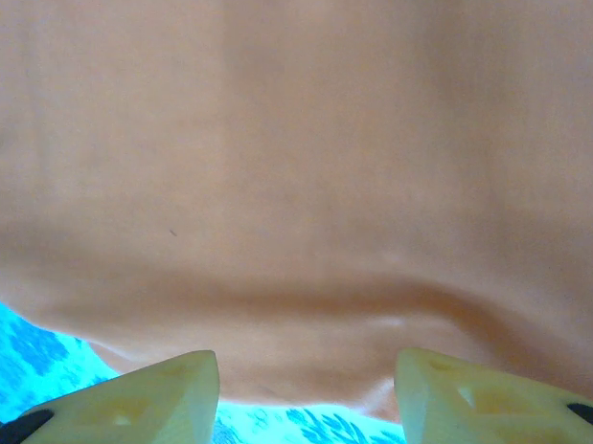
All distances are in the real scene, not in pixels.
distance from the spot at 269,24 to the spot at 75,71 is roughly 13 centimeters
The distance separating the spot at 109,144 and the spot at 426,188 is roughly 18 centimeters.
From where the picture was taken, the spot at 238,186 is about 19 centimeters away.
The distance between the lens and the spot at 426,188 is 15 centimeters.
Seen from the camera, of the spot at 75,71 and the spot at 560,65 the further one is the spot at 75,71.
Between the spot at 238,186 and the spot at 560,65, the distance is 14 centimeters.
The z-distance from the camera to the spot at 149,72 is 19 centimeters.
The camera sees the spot at 269,24 at a depth of 16 centimeters.
